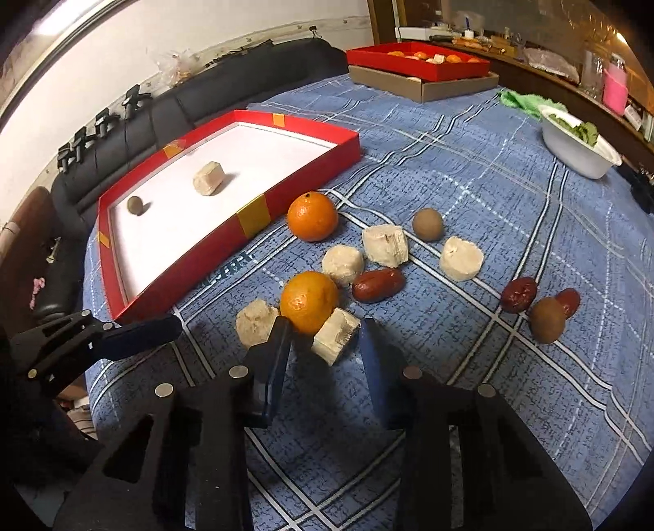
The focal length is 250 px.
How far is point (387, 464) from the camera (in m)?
0.09
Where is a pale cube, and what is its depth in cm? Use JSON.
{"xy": [336, 335], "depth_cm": 11.2}
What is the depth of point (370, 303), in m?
0.14
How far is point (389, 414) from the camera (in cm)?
6.5
